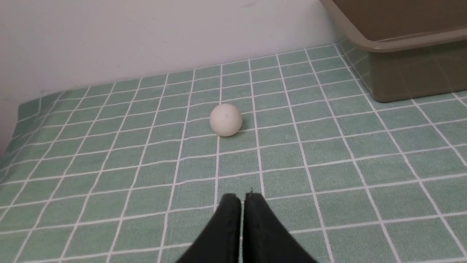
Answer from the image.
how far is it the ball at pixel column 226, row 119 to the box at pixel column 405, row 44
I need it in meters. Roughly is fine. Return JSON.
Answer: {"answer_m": 0.21}
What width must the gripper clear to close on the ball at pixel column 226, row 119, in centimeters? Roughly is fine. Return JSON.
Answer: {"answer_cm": 4}
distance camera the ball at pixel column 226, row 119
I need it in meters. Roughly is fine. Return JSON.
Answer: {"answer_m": 0.39}
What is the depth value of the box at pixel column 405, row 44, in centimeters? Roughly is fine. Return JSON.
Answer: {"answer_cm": 34}
